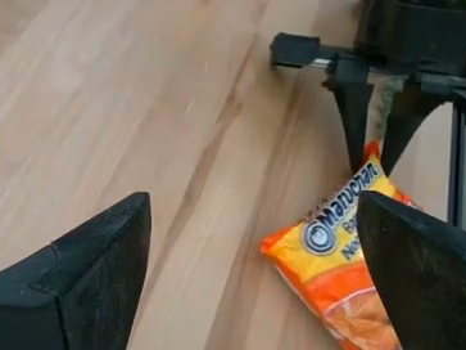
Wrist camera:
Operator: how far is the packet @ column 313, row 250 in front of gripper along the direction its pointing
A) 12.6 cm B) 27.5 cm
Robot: A)
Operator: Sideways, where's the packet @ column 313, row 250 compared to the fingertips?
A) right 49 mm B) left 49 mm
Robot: A)
